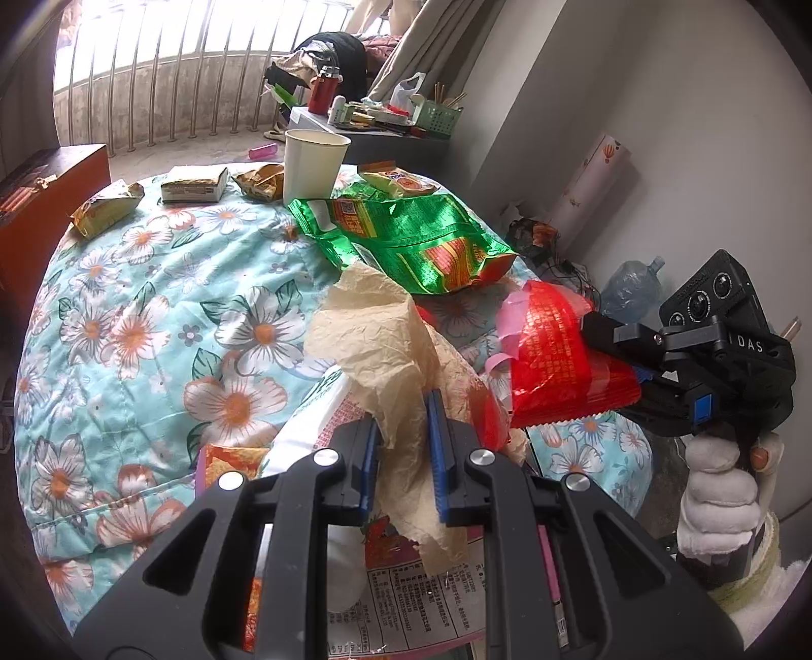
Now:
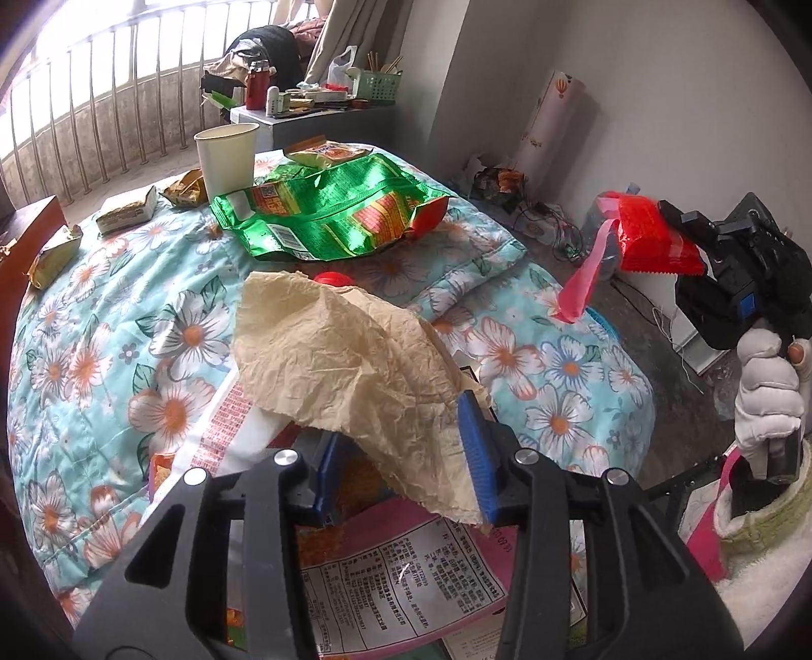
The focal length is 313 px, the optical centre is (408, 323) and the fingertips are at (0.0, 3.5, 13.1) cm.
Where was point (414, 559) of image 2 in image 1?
[466, 569]
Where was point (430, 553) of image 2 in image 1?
[481, 563]
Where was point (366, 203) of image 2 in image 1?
[437, 242]
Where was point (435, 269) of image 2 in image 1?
[492, 319]
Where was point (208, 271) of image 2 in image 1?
[283, 272]
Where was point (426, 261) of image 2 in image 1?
[485, 310]
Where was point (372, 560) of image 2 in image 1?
[423, 569]
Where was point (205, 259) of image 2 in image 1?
[280, 259]
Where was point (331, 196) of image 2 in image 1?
[404, 227]
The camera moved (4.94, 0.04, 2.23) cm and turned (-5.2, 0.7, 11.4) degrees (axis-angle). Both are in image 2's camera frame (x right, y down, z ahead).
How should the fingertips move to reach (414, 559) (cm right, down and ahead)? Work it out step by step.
In image 1: (466, 569)
Lens distortion: too large to triangulate
Depth by eye ~ 11.3 cm
Right of the camera ~ 0.3 cm
Down from the camera ~ 10.9 cm
From the fingertips = (right, down, depth) - fingertips = (0.3, 10.9, 11.3) - (0.0, 3.5, 13.1) = (0.3, 7.4, -1.8) cm
Is that point where the fingertips would close? no
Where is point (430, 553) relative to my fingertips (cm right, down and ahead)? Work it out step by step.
In image 1: (481, 563)
Lens distortion: too large to triangulate
Depth by eye ~ 11.2 cm
Right of the camera ~ 1.0 cm
Down from the camera ~ 10.3 cm
From the fingertips = (right, down, depth) - fingertips = (1.0, 10.3, 11.2) - (0.0, 3.5, 13.1) = (1.0, 6.8, -1.9) cm
Is that point where the fingertips would close? no
